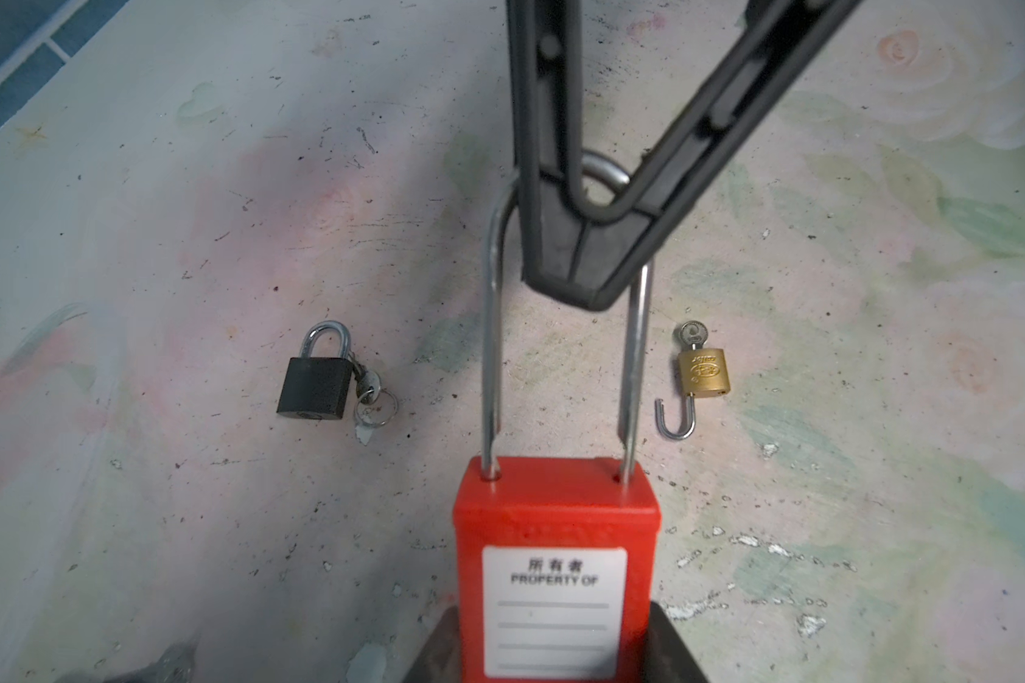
the black padlock near column 315, row 388 longest visible dimension (metres):
0.055
real distance the brass padlock near column 705, row 380 to the red padlock near column 559, row 522 (metres):
0.138
camera depth of the black padlock near column 315, row 388 (metres):
0.207
less depth (the red padlock near column 559, row 522 vs the brass padlock near column 705, row 380):
red padlock
